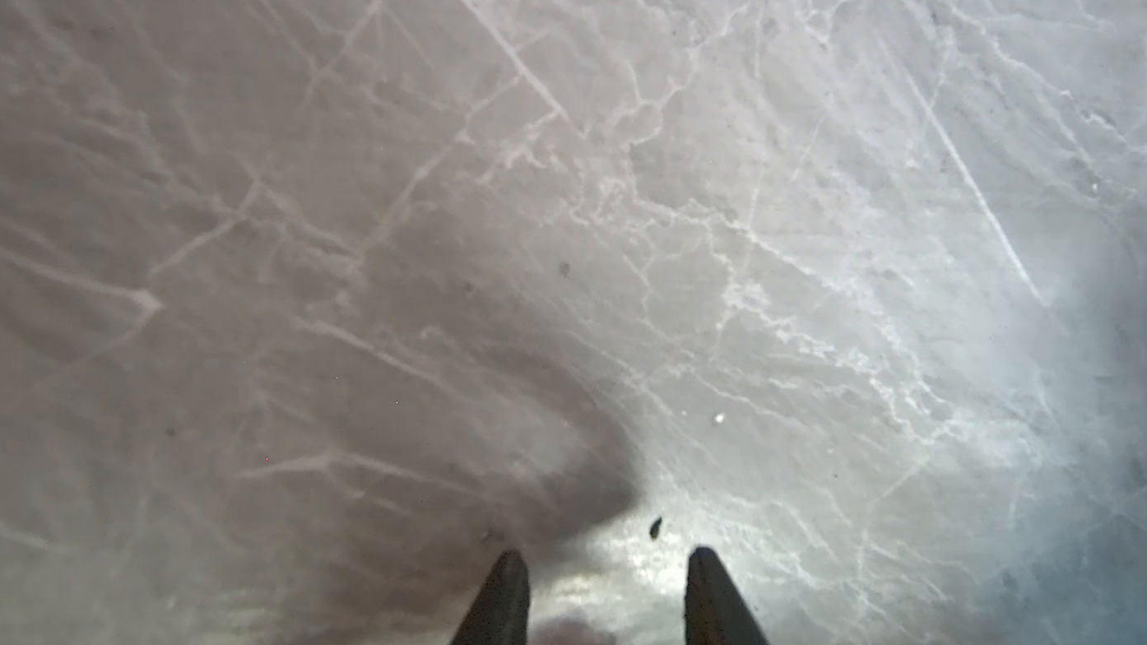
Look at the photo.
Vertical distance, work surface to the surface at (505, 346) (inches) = 0.0
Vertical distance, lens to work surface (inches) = 3.9
